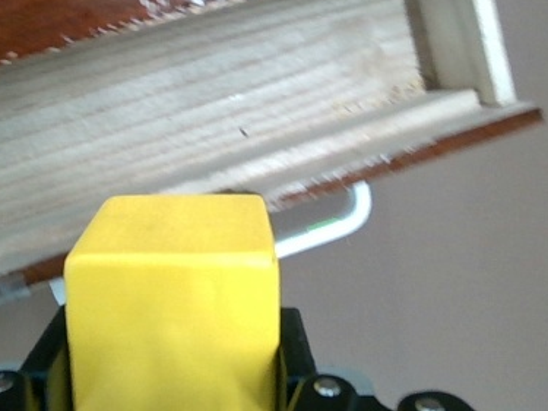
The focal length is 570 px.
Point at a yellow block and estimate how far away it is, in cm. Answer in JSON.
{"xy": [173, 312], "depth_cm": 13.2}
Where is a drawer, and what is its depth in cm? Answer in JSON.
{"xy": [145, 130], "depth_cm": 30.7}
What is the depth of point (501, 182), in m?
0.482
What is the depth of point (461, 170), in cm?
47.6
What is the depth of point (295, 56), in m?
0.317
